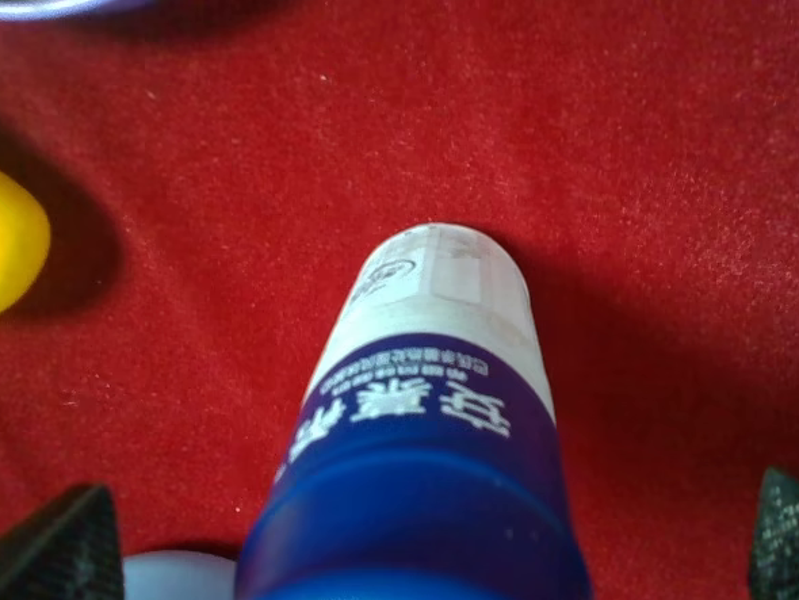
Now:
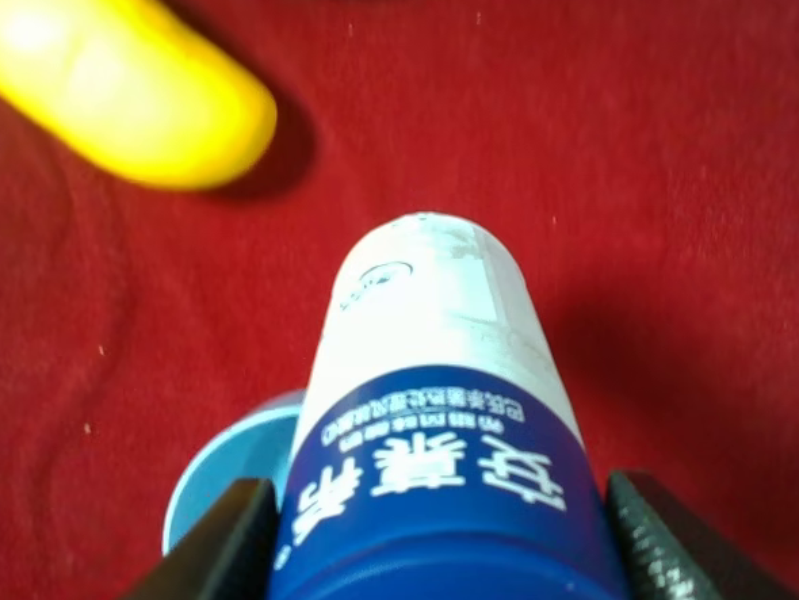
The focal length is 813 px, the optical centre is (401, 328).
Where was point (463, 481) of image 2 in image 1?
moved
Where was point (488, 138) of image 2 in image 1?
[344, 236]
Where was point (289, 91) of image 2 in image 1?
[76, 179]
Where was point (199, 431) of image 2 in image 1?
hidden
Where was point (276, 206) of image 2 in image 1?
[81, 322]
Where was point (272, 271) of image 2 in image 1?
[86, 399]
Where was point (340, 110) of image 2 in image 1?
[149, 202]
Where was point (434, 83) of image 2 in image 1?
[268, 166]
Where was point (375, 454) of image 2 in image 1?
moved
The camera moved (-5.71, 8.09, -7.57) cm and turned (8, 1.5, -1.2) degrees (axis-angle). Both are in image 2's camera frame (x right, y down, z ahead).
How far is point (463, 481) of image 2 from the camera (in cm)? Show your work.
In image 1: it moved, so can't triangulate
Depth ~ 8.6 cm
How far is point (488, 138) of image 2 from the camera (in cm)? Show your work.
In image 1: (344, 236)
Lens distortion: small
With the camera's turn undone = (344, 236) rotated by (-8, -1.5, 1.2) degrees = (324, 348)
Disparity in y = 348 - 138 = 210 px
Pixels from centre = 348 - 328 = 20 px
Depth = (focal length * move down - pixels from centre * move ahead) / disparity = (813 * 8.09 - 20 * (-7.57)) / 210 = (6577.17 - (-151.4)) / 210 = 6728.57 / 210 = 32.0 cm
